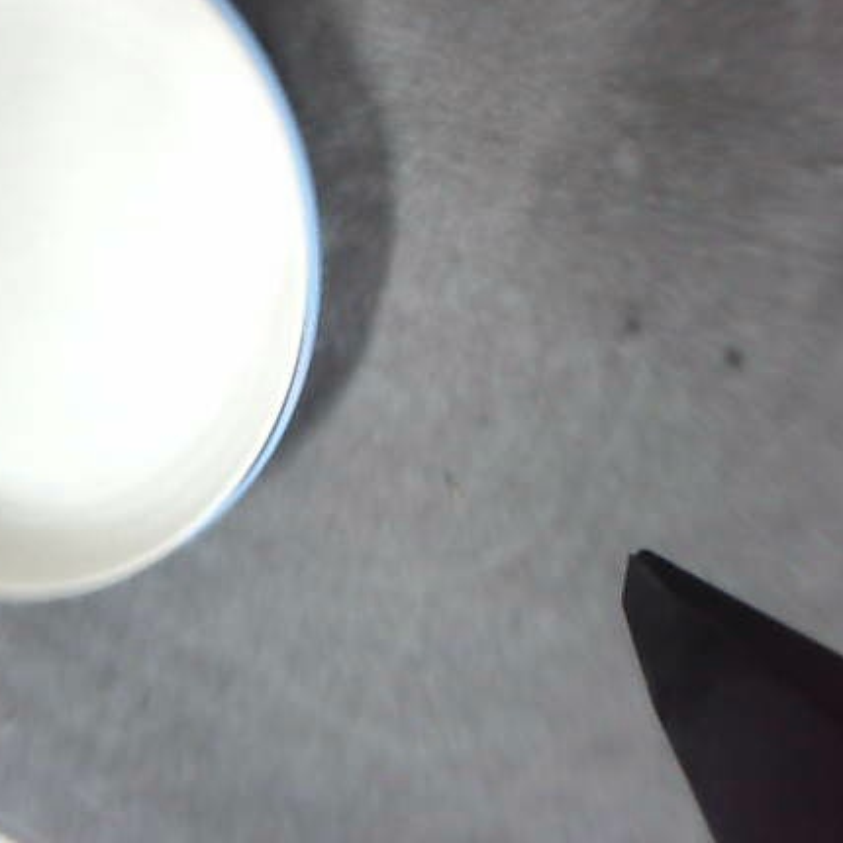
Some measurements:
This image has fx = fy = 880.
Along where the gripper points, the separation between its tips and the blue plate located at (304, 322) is 12.6 cm.
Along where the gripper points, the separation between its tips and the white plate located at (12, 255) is 17.6 cm.
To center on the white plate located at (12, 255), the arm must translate left.
